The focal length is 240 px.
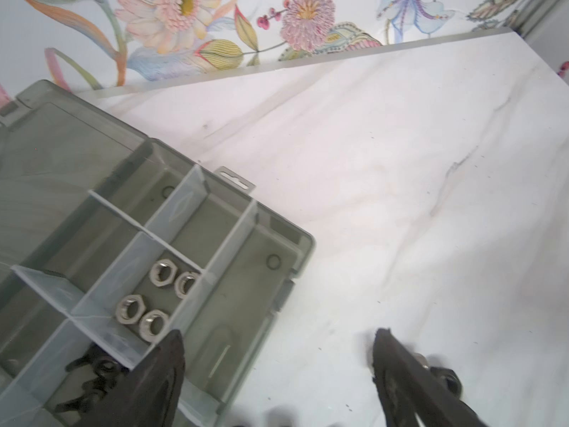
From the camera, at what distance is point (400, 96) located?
14.38 inches

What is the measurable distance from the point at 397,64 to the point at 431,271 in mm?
316

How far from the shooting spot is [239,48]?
36.5cm

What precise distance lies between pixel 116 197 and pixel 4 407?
157 mm

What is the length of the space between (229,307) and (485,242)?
11.81 inches

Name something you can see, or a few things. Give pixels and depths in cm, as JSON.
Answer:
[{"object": "bare marble table", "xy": [421, 185], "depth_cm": 30.9}, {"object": "smoky grey organizer box", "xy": [285, 228], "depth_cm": 23.3}]

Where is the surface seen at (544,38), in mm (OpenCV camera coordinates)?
(512, -322, 475)

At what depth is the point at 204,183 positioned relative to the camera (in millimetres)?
248

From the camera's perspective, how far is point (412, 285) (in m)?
0.261

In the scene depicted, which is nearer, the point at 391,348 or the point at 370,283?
the point at 391,348

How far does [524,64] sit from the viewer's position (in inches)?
16.54

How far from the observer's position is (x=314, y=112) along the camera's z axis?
338 mm

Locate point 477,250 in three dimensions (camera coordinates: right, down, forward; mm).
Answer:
(222, 40, 282)

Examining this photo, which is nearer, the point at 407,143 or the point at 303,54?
the point at 407,143

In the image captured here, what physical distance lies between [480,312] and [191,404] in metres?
0.286

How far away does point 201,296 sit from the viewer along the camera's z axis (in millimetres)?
211

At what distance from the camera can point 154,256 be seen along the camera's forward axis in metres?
0.232

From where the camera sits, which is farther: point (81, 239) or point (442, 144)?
point (442, 144)
